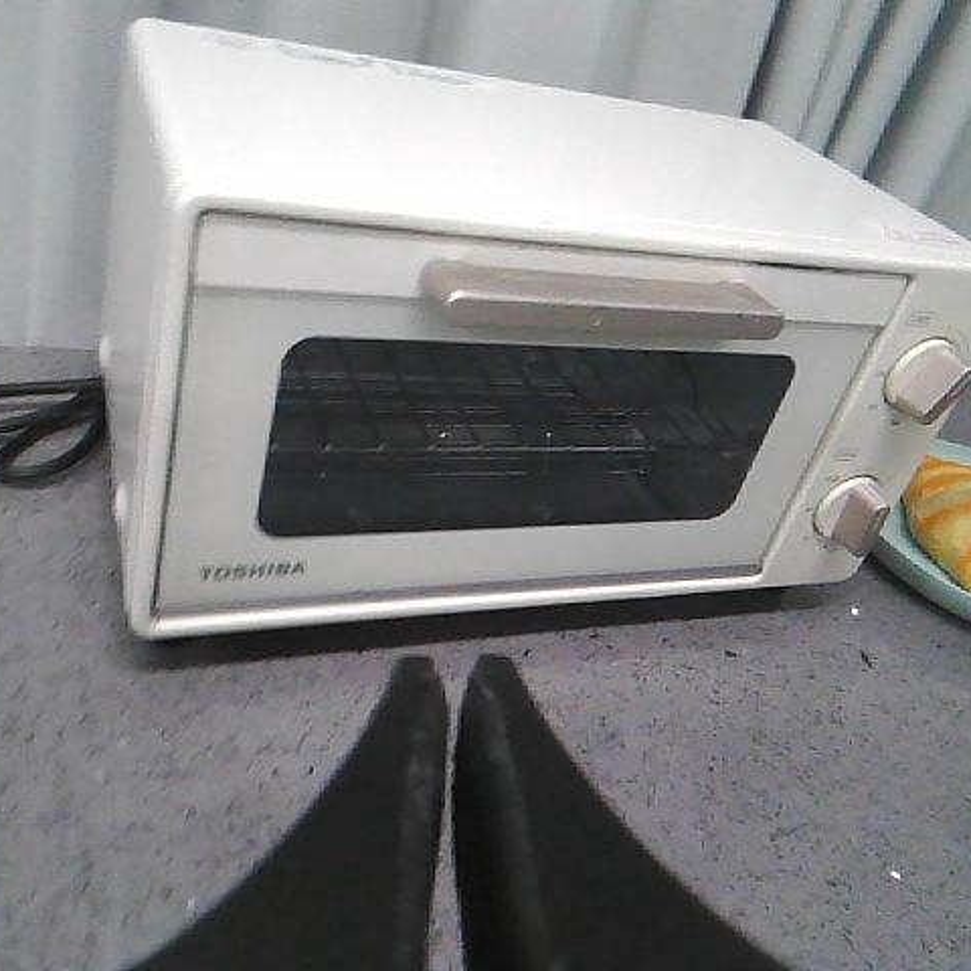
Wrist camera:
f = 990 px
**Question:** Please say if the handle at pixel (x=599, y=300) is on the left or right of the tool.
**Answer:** right

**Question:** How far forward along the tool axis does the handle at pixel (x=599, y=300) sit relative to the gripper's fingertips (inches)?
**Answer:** 9.3 inches

